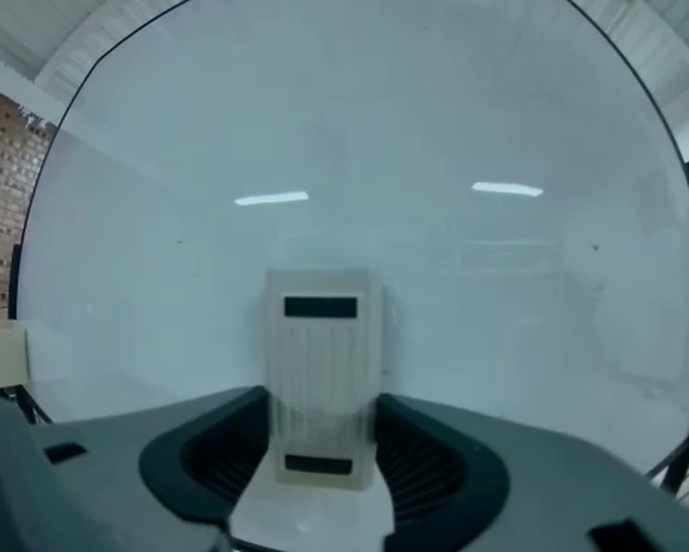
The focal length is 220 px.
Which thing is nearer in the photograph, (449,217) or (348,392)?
(348,392)

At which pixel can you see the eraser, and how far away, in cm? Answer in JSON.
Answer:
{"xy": [323, 376], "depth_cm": 8.6}

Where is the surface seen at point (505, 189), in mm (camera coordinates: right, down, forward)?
(107, -56, 128)

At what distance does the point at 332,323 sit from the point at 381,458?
0.063m

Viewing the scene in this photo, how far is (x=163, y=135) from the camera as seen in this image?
0.536ft

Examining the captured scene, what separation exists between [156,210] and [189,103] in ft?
0.397

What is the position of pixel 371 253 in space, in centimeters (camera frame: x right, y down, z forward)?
(1.6, -1.3, 13.4)

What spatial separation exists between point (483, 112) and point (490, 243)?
103mm

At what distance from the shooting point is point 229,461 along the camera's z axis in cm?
5.9

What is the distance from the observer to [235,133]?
0.152 meters

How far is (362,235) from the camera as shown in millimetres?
135

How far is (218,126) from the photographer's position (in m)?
0.155

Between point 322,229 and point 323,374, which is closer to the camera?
point 323,374

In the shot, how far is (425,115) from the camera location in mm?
138

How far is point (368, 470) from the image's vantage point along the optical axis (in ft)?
0.273

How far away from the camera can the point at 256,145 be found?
0.486 ft

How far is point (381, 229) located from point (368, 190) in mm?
27

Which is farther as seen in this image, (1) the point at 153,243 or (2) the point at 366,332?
(1) the point at 153,243
